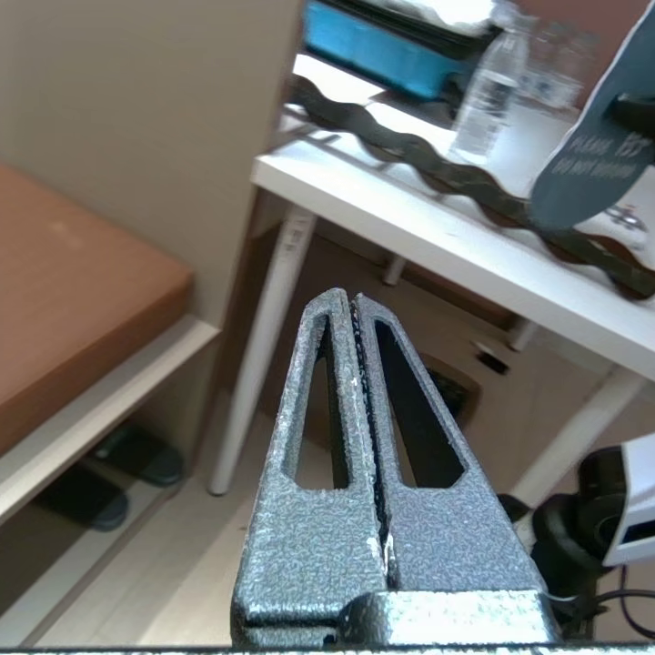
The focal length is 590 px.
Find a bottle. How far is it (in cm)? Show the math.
Position in the image: (482, 115)
Endpoints: (472, 77), (515, 93)
Apparent span = sqrt((515 - 472)^2 + (93 - 77)^2) = 46 px
True span ≈ 6.4 cm
Distance from the camera = focal length * true span / apparent span = 590 * 6.4 / 46 = 82.1 cm
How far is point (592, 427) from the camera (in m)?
0.754
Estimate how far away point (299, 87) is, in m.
0.811
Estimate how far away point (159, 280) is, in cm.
82.5
